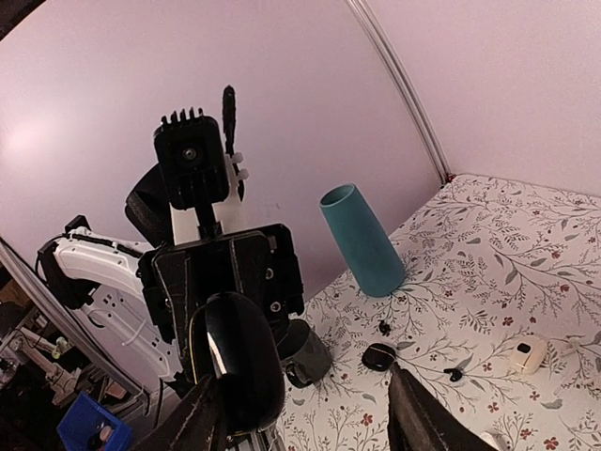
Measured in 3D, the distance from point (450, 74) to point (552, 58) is 26 cm.
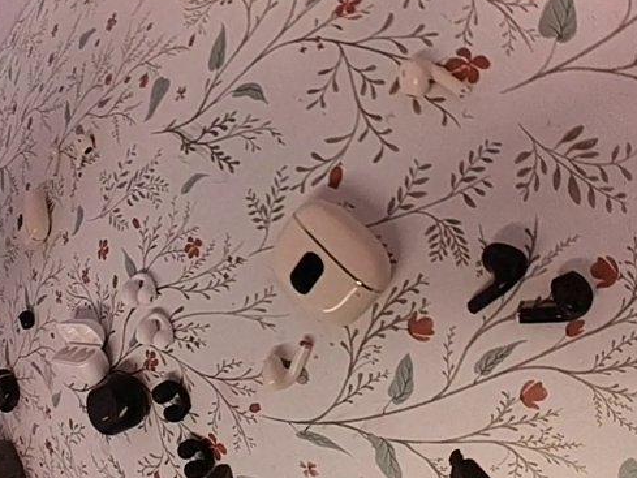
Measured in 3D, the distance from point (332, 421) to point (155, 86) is 25 cm.
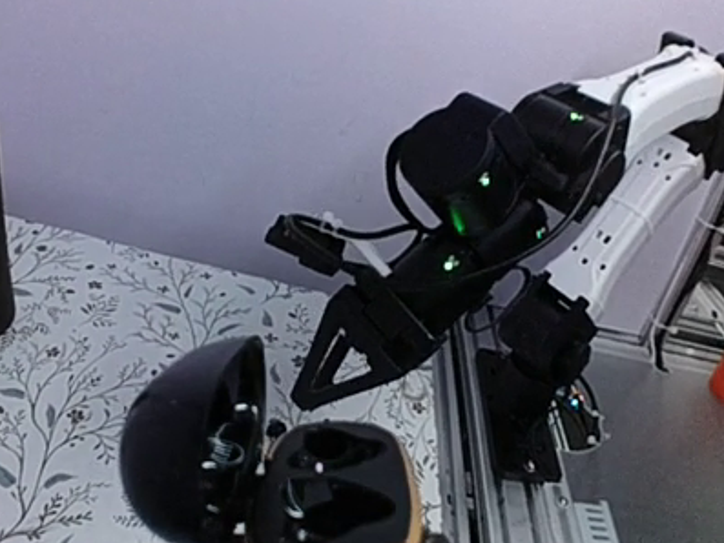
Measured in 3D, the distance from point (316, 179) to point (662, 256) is 47 cm.
